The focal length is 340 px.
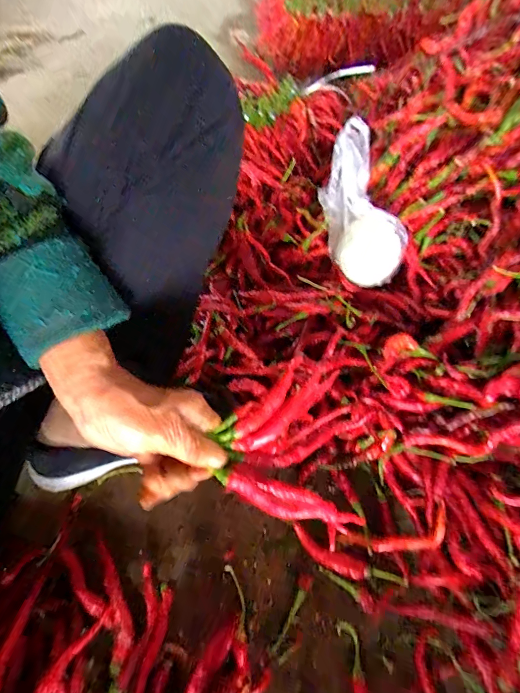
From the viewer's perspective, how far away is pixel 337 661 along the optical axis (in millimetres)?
309

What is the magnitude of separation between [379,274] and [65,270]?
1.292 feet

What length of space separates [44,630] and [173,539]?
127 millimetres

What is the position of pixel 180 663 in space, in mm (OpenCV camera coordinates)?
(-72, 284, 302)

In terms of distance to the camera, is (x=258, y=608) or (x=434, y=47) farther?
(x=434, y=47)

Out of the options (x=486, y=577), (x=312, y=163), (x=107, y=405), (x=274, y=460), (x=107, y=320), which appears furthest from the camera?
(x=312, y=163)

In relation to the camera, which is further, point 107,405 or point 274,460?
point 274,460

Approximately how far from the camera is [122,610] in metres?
0.324

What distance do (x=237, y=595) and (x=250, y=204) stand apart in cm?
60.0

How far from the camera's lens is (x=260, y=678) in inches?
11.75

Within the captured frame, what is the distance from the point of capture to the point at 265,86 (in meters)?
0.704

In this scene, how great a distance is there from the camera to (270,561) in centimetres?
35.4

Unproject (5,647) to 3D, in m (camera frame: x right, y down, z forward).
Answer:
(-0.222, 0.262, 0.293)

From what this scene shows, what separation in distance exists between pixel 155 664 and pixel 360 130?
2.083 feet

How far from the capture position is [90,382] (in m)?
0.224

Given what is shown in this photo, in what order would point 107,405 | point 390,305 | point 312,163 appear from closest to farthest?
point 107,405, point 390,305, point 312,163

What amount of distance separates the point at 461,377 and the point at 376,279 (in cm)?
18.6

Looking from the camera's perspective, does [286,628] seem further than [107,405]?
Yes

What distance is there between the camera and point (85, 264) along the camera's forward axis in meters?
0.256

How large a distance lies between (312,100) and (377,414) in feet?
2.268

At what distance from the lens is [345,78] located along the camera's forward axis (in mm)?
669

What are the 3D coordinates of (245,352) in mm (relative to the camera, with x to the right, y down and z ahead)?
(-20, 9, 462)

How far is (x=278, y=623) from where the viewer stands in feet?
1.060
